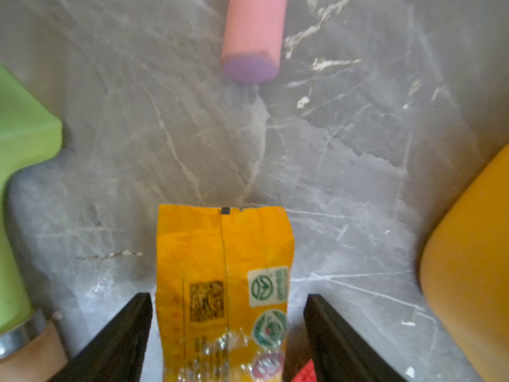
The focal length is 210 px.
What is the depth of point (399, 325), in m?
0.150
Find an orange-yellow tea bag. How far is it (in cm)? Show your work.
Location: (224, 250)
Opposite edges: (156, 293), (288, 295)
Apparent size = sqrt((288 - 156)^2 + (295 - 293)^2) = 132 px
Actual size ≈ 5.2 cm
Depth = focal length * actual size / apparent size = 210 * 5.2 / 132 = 8.3 cm
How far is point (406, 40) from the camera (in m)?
0.123
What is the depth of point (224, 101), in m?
0.107
